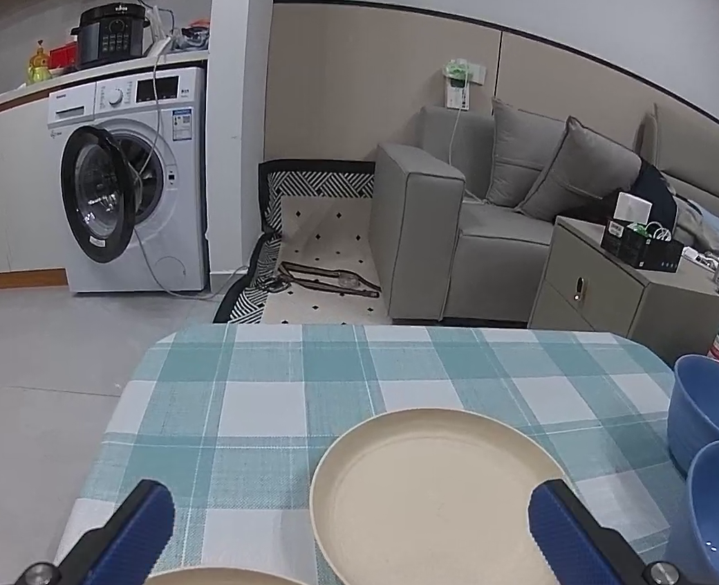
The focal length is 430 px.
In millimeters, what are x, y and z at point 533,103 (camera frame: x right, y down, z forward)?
(843, -958, 1827)

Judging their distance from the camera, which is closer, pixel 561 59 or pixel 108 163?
pixel 108 163

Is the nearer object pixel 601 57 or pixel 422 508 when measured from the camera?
pixel 422 508

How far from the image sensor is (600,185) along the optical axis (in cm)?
143.1

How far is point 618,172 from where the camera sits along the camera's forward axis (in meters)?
1.40

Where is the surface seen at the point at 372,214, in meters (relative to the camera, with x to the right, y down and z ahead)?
(0.060, -0.369, 1.975)

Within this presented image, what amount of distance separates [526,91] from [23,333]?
240.8cm

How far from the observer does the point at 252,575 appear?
0.19 meters

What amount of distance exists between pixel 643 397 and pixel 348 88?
1.75 metres

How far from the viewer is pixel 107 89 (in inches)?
45.86

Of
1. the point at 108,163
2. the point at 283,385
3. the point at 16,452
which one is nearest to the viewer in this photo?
the point at 283,385

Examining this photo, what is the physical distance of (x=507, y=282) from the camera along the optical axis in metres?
1.36

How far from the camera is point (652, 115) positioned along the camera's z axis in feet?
5.76

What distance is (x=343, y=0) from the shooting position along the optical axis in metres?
1.60

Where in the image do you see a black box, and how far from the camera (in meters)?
(641, 248), 0.743 meters

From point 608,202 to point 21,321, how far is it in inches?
92.57

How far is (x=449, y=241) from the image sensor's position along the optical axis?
130.1cm

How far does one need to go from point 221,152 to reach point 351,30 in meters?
0.88
